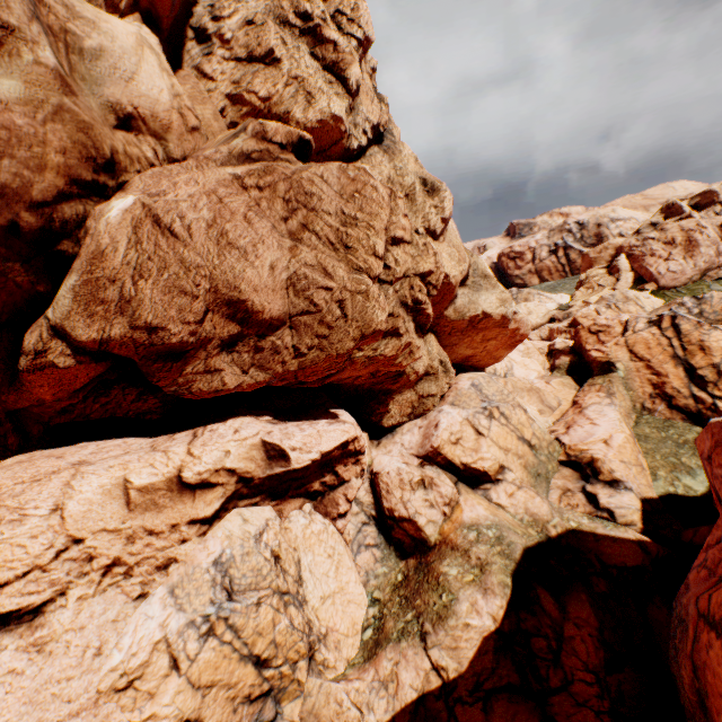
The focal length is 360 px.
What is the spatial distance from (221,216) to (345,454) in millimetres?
10429

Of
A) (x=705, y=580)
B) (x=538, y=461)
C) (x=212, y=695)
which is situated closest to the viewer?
(x=705, y=580)

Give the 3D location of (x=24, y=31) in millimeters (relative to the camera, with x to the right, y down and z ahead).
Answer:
(-8089, -7927, 8672)

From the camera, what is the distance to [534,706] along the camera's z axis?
439 inches

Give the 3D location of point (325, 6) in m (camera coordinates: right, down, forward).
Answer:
(-1.63, -16.23, 16.52)

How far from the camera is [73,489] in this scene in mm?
9641

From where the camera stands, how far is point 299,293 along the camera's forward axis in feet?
39.5

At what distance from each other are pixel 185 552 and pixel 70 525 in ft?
10.8

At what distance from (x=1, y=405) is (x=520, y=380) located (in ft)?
85.6

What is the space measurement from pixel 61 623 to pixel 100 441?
5881mm

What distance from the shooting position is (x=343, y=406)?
20.8 metres

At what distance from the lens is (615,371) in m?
24.3

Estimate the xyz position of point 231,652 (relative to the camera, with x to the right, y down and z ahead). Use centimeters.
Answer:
(-376, 848, 1050)

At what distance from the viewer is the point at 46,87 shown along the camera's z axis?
9.22m

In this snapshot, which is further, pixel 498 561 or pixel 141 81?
pixel 498 561

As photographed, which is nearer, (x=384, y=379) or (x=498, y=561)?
(x=498, y=561)

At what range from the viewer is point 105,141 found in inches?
422

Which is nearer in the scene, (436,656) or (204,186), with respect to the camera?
(204,186)

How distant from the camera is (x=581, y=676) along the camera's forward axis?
10922mm

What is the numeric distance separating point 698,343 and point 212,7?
3062 cm

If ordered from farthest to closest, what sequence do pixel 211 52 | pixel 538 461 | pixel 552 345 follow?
pixel 552 345 → pixel 538 461 → pixel 211 52

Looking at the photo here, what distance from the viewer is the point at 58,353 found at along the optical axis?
10578 mm

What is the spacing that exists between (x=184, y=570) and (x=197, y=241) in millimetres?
9862
